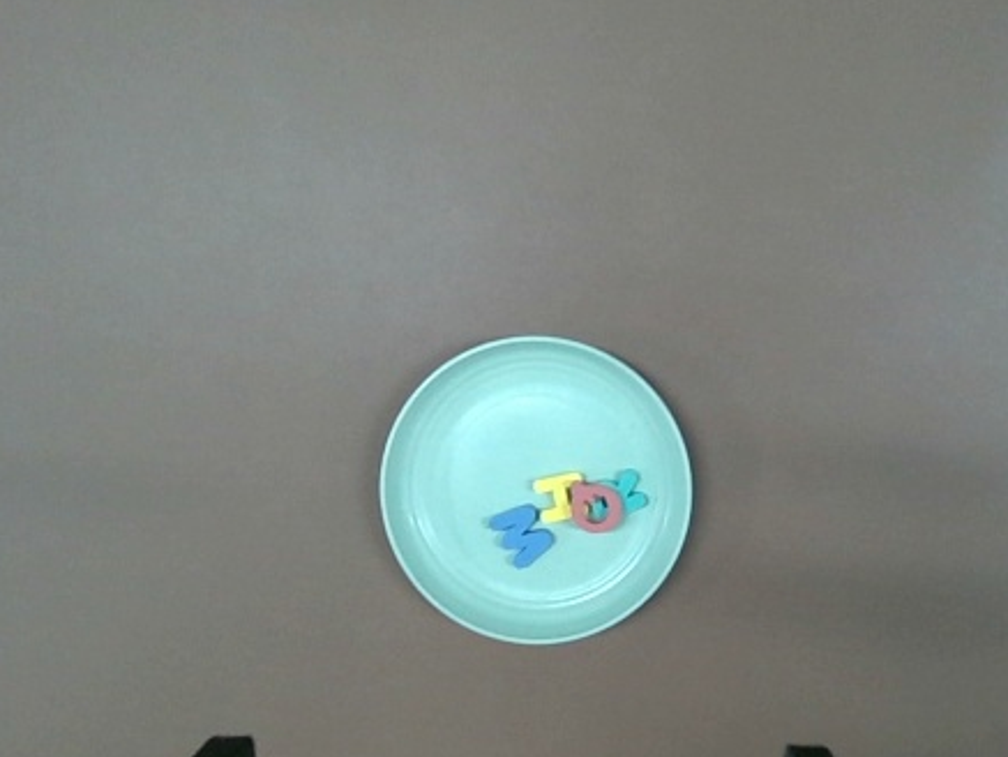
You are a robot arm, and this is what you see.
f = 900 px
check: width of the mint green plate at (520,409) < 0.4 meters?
Yes.

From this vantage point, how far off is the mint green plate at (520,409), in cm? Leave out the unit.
58.6

